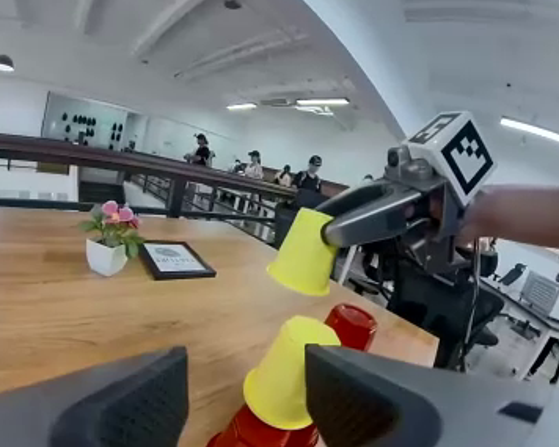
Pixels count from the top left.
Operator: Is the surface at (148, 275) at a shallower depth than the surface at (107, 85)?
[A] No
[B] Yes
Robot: B
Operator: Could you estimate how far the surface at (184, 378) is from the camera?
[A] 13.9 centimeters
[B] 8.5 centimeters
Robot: B
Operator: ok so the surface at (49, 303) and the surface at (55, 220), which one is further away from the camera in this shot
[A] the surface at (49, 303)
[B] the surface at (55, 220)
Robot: B
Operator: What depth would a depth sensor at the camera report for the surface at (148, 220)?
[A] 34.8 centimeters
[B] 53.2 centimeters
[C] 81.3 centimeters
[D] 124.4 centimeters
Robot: C
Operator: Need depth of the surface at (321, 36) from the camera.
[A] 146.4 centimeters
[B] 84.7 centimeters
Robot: A
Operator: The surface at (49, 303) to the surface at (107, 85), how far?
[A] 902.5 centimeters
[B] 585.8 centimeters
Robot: B
